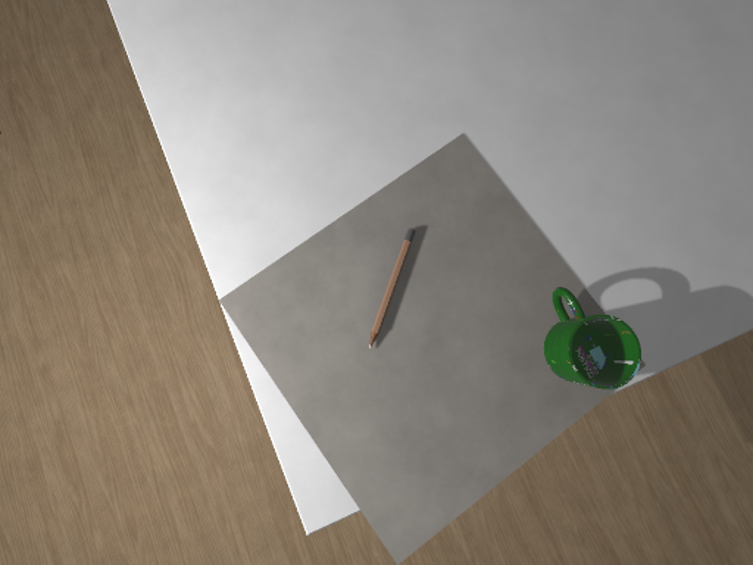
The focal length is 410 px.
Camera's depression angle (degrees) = 82
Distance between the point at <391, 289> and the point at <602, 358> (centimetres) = 25.3
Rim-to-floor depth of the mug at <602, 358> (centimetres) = 5.6
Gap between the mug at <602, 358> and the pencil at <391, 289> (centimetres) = 16.7
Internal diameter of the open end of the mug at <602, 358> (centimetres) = 6.9
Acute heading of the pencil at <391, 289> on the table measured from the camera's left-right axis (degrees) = 70
